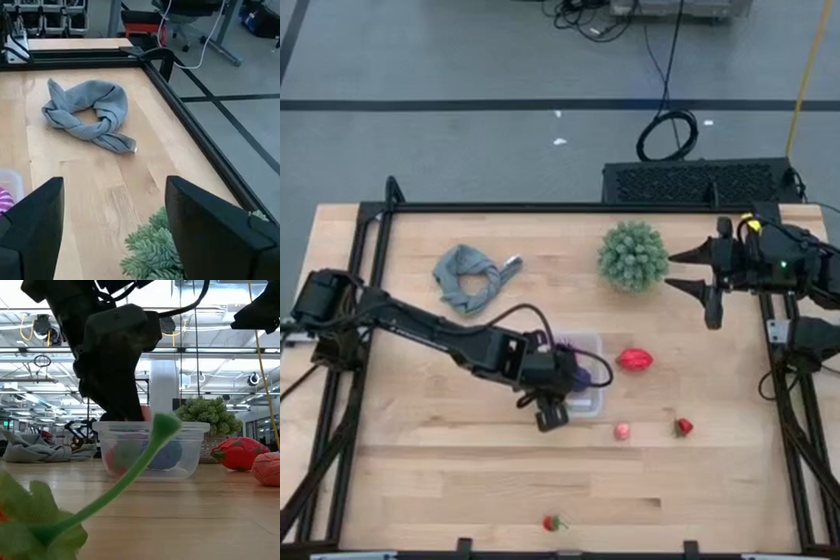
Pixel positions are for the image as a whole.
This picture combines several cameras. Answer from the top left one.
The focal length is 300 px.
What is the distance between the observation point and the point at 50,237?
0.08 metres

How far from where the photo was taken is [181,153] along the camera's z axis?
542 mm

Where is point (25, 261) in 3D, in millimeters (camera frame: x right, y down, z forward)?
(-23, 25, 58)

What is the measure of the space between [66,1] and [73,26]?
201mm

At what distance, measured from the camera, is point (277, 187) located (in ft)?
5.98

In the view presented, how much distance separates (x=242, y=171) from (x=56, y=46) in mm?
1428

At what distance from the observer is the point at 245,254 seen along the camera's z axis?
0.07 metres

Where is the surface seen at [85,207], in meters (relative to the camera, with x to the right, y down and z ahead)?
(-0.077, 0.094, 0.413)

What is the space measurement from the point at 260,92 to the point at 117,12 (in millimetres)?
1479

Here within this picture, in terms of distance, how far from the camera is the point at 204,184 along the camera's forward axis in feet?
1.63

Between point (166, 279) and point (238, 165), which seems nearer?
point (166, 279)

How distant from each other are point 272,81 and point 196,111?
3.383ft

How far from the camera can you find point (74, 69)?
71.0 centimetres

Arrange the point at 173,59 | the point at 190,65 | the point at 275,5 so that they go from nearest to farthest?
1. the point at 173,59
2. the point at 190,65
3. the point at 275,5

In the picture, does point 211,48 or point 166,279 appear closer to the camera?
point 166,279

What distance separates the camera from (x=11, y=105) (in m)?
0.56

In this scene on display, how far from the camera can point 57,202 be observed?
8.6 cm

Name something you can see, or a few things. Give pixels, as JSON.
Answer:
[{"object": "spiky green plant", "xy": [177, 256]}]
